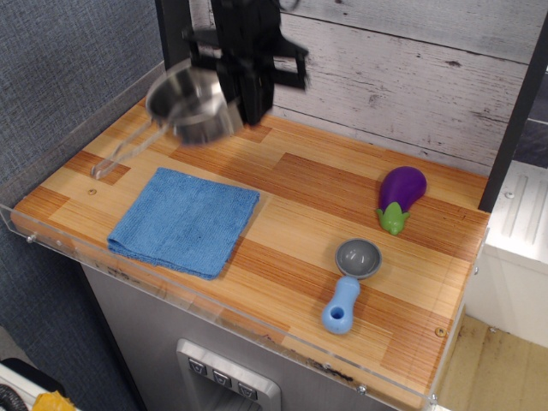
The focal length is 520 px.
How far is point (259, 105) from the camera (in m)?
0.398
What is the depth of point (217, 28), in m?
0.368
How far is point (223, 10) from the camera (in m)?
0.354
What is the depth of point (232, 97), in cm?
40.4
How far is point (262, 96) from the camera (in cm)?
39.1
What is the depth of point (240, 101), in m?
0.416
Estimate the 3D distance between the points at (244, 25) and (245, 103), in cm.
8.0
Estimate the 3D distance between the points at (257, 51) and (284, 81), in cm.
2.9
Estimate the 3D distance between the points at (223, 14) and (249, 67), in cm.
4.5
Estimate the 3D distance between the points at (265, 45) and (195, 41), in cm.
5.6
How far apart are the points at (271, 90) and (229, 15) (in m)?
0.074
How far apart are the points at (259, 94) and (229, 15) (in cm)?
6.1
